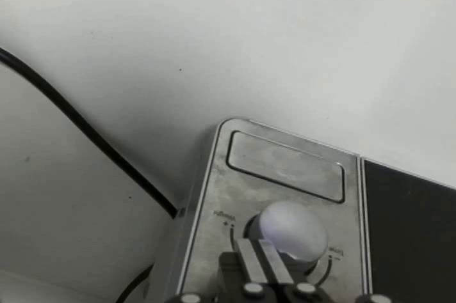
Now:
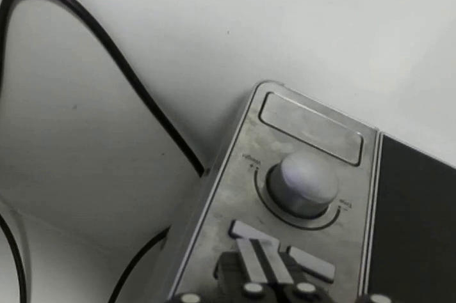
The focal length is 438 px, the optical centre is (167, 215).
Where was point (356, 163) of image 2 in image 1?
[340, 200]
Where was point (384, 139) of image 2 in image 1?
[366, 165]
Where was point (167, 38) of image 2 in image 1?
[114, 80]
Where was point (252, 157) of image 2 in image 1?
[224, 213]
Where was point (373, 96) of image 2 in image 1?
[347, 119]
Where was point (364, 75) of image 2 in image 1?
[335, 99]
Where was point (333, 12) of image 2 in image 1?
[293, 37]
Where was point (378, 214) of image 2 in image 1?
[373, 258]
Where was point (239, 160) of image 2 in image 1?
[210, 219]
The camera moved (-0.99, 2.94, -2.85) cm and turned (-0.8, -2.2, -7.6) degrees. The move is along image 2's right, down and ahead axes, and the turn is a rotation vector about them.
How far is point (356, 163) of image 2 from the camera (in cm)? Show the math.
In image 1: (340, 200)
Lens distortion: small
With the camera's turn undone = (340, 200) rotated by (0.8, 2.2, 7.6) degrees = (361, 218)
Parallax in y = 218 - 163 = 55 px
Pixels from centre = 218 - 215 = 3 px
Depth = (focal length * move down - pixels from centre * move ahead) / parallax = (438 * 2.94 - 3 * (-2.85)) / 55 = (1287.72 - (-8.55)) / 55 = 1296.27 / 55 = 23.6 cm
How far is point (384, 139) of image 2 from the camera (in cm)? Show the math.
In image 1: (366, 165)
Lens distortion: small
With the camera's turn undone = (366, 165) rotated by (0.8, 2.2, 7.6) degrees = (392, 186)
Parallax in y = 186 - 139 = 47 px
Pixels from centre = 186 - 215 = -29 px
Depth = (focal length * move down - pixels from centre * move ahead) / parallax = (438 * 2.94 - (-29) * (-2.85)) / 47 = (1287.72 - 82.65) / 47 = 1205.07 / 47 = 25.6 cm
